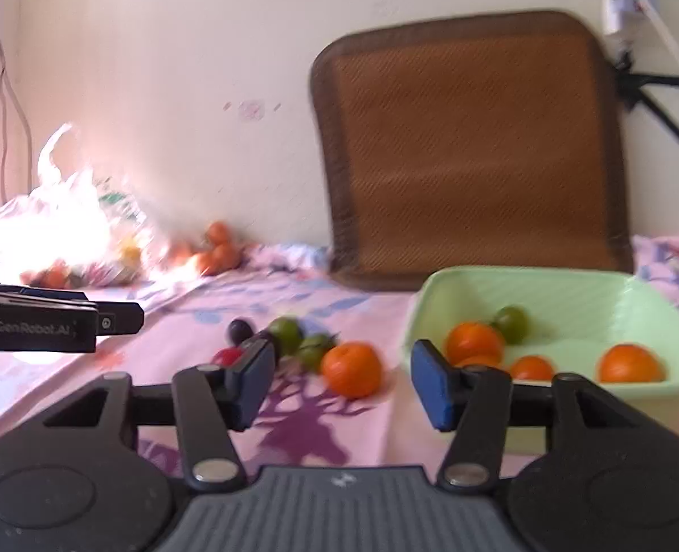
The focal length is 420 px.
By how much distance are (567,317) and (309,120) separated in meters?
0.39

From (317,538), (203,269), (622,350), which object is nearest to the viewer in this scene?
(317,538)

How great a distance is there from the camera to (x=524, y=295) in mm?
297

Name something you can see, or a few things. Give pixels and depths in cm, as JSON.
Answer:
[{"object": "green basin", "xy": [658, 308], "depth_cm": 21.8}, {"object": "loose orange", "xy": [352, 369], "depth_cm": 23.9}]

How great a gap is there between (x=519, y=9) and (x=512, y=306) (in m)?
0.37

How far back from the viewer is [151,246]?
1.597ft

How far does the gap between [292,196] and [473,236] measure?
0.779 ft

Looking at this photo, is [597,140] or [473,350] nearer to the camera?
[473,350]

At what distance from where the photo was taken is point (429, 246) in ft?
1.65

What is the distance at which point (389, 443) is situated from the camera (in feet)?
0.66

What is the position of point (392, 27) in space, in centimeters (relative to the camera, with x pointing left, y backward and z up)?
(-6.4, -44.9, 29.8)

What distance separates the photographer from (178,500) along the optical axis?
0.167ft

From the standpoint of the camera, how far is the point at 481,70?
43.0cm

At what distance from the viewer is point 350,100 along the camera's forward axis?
483mm

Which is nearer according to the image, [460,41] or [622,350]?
[622,350]

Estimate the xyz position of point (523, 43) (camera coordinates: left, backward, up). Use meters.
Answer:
(-0.215, -0.406, 0.265)

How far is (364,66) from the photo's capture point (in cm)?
46.4

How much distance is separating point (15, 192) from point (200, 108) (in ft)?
1.60
